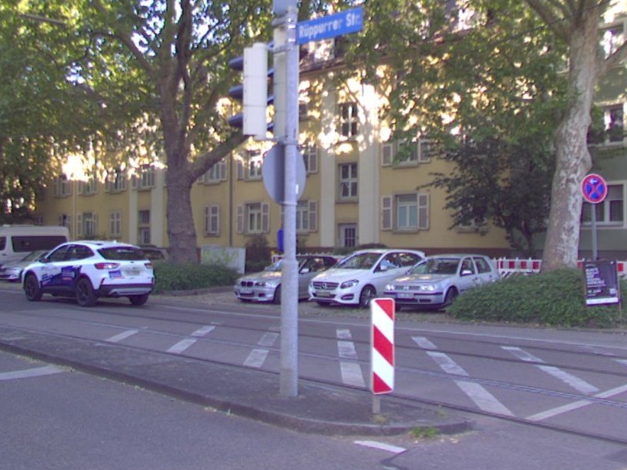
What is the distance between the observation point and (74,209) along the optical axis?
54441mm

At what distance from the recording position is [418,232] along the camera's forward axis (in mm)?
34658

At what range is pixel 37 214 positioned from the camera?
58.3 meters

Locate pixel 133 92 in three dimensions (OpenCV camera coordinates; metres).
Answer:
(-8.30, -6.35, 34.71)

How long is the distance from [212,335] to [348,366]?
4.56 m

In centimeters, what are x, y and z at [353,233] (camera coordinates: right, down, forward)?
(192, -6, 3733)

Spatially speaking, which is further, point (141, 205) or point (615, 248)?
point (141, 205)

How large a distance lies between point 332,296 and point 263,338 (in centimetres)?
713

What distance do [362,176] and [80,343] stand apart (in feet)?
82.9

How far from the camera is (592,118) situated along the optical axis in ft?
62.6

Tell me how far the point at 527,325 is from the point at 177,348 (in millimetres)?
8170

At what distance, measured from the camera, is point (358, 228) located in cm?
3678

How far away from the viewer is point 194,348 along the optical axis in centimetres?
1202

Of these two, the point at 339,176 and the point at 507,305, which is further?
the point at 339,176

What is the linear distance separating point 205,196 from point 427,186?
15.5 m

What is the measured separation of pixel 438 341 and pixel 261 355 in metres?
3.58

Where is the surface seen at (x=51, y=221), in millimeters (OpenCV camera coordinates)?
(-19907, -1020, 56809)

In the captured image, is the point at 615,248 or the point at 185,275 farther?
the point at 615,248

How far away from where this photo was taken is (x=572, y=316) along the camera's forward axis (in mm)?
15920

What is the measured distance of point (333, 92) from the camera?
37895mm

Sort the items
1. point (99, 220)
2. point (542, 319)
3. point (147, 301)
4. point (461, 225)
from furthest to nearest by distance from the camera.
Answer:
1. point (99, 220)
2. point (461, 225)
3. point (147, 301)
4. point (542, 319)

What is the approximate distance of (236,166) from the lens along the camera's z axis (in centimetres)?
4294

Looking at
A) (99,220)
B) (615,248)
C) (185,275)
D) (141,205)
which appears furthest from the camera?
(99,220)
